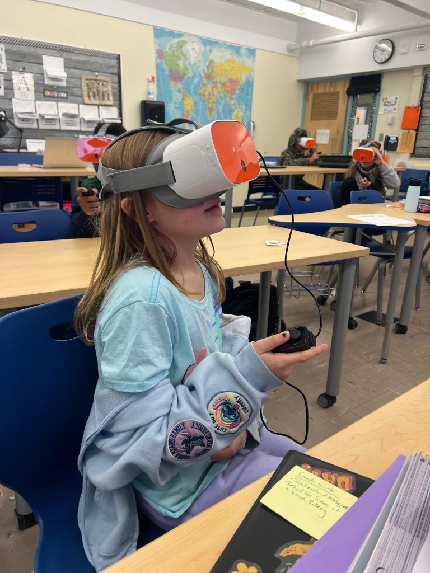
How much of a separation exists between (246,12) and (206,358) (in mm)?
7363

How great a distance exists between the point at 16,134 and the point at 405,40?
553 centimetres

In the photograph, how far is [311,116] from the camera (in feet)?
25.0

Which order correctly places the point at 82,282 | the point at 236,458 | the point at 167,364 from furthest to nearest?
1. the point at 82,282
2. the point at 236,458
3. the point at 167,364

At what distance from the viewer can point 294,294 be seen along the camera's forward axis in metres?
3.29

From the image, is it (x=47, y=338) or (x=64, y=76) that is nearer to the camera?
(x=47, y=338)

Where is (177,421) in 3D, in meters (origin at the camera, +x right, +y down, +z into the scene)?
(-0.06, 0.21, 0.62)

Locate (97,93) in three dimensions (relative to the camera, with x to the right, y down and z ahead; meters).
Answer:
(-1.56, -2.57, 5.42)

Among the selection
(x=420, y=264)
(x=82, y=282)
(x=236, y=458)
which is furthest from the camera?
(x=420, y=264)

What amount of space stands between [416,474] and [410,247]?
2.87 m

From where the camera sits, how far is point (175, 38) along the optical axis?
586 cm

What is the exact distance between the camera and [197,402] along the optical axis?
63 centimetres

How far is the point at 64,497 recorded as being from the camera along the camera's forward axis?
2.69 ft

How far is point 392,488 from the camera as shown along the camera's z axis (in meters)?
0.36

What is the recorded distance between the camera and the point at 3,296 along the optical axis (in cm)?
103

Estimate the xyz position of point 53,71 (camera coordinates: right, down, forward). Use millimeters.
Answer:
(-1987, -2649, 5000)

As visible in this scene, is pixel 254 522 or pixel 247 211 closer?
pixel 254 522

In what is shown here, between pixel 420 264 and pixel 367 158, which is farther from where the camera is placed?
pixel 367 158

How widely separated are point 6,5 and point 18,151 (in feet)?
5.23

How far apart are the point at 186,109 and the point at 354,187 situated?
12.0 ft

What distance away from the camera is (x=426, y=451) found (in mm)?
588

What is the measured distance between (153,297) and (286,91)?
775 centimetres

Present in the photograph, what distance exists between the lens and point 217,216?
0.78 m
